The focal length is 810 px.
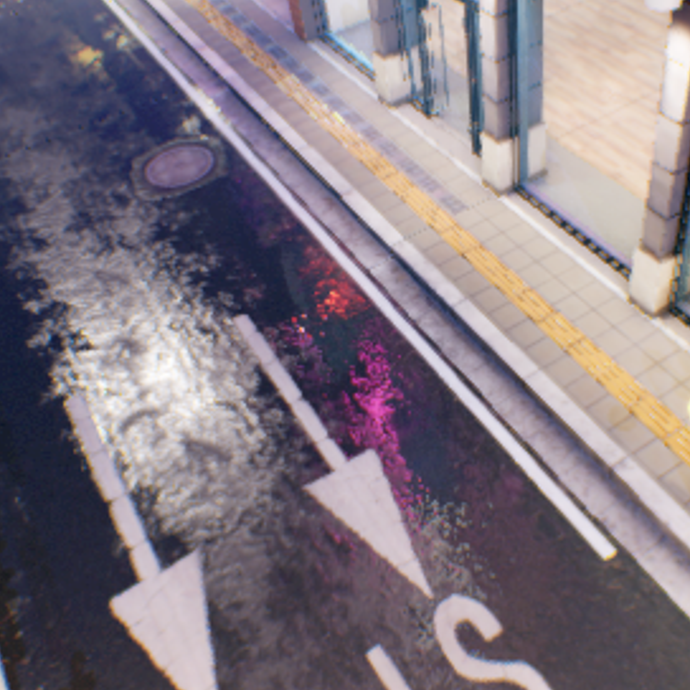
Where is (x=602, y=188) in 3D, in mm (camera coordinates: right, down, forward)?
(3507, -2125, 10565)

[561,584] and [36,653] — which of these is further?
[36,653]

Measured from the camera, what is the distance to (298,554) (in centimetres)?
803

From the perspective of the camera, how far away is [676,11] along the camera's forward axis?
651 centimetres

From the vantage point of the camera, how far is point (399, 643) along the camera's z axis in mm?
7284

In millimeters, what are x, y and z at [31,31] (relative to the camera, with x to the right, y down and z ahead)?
(-6298, -6441, 16877)

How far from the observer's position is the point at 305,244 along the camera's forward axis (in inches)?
436

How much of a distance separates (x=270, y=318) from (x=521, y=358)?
3217 mm

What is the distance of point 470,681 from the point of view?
6.96 meters

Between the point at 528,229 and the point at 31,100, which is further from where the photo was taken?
the point at 31,100

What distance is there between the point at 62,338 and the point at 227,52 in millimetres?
6786

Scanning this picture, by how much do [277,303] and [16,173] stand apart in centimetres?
569

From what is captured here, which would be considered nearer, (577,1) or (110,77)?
(577,1)

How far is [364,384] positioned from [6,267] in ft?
18.7

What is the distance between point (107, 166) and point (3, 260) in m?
2.29

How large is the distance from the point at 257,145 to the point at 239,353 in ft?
14.4

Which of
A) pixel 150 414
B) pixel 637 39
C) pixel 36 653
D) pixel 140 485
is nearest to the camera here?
pixel 36 653

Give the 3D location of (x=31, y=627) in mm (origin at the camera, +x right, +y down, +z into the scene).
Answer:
(-2851, 2590, 8028)

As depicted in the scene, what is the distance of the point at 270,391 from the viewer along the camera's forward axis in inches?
372

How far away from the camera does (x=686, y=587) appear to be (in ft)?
23.3

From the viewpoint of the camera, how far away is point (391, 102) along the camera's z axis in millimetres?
12559

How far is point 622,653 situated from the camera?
686 cm

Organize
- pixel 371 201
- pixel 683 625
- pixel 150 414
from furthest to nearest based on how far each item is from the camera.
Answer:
pixel 371 201
pixel 150 414
pixel 683 625
